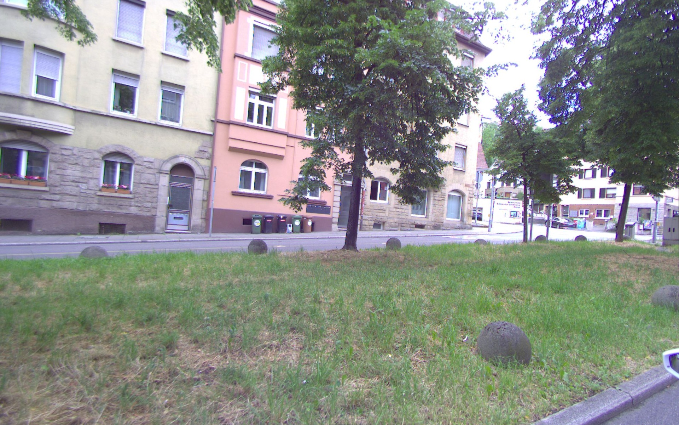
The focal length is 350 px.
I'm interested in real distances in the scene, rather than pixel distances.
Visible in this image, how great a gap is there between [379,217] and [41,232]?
54.2ft

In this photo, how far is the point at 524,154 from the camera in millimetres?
12493

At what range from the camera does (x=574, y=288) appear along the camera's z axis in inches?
230

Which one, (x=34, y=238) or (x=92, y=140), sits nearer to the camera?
(x=34, y=238)

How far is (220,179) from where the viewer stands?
17.2 meters

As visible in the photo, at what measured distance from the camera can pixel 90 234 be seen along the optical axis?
13645 mm

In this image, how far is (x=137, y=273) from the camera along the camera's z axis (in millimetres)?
5533

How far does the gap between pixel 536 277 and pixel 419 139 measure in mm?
3991

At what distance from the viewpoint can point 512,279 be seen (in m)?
6.06

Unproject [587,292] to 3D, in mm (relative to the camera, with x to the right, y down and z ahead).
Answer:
(3939, 1182, 5584)

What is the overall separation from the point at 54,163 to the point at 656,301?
1871 cm

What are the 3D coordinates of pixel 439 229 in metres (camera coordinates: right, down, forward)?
(6.21, 0.90, 22.17)

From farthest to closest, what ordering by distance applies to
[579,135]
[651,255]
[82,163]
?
[579,135], [82,163], [651,255]

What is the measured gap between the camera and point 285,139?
18779mm

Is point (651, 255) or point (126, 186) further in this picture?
point (126, 186)

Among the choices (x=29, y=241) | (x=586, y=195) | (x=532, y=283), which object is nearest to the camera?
(x=532, y=283)

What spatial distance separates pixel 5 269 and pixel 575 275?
32.3ft

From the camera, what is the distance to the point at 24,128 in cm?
1341

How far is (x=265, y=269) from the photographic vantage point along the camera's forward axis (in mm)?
6135

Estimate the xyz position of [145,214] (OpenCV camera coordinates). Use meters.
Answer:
(-8.76, -0.02, 15.55)

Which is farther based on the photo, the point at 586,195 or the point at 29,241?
the point at 586,195

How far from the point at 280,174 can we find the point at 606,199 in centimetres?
5383

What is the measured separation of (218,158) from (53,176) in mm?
6406
